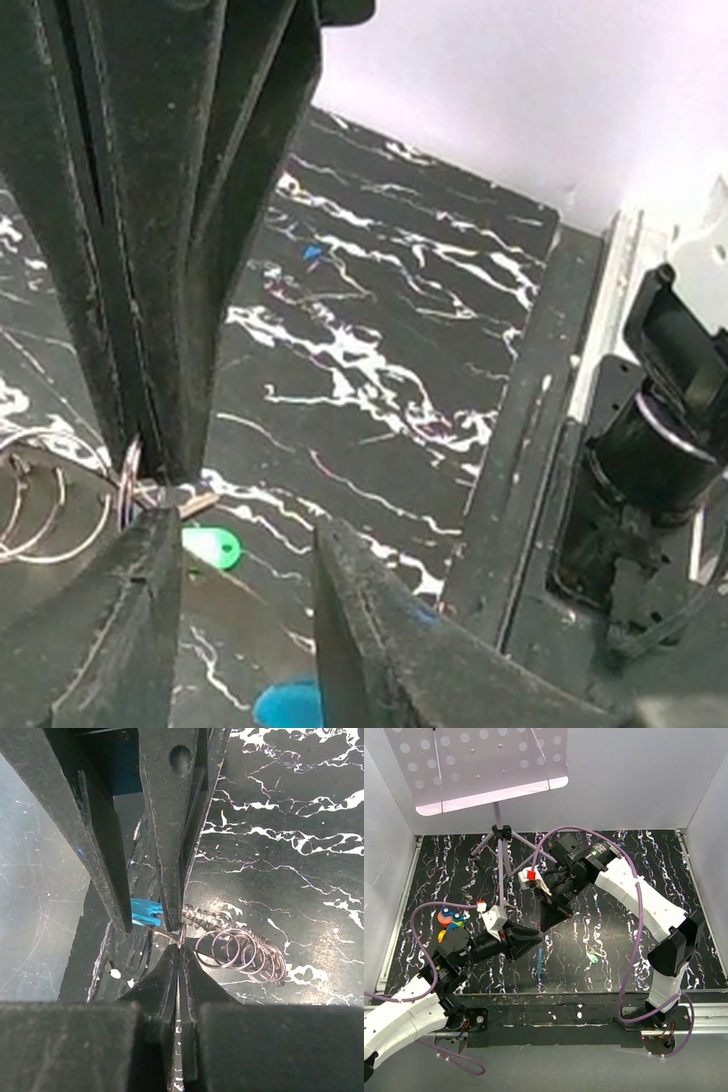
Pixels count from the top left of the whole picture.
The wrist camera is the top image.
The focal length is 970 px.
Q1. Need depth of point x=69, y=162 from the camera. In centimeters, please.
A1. Approximately 12 centimeters

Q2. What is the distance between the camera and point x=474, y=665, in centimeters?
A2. Approximately 9 centimeters

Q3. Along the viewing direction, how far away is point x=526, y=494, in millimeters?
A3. Approximately 538 millimeters

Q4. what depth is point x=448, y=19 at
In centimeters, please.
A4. Approximately 72 centimeters

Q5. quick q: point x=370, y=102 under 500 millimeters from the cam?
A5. Nope

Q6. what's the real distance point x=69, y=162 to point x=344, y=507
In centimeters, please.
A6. Approximately 38 centimeters

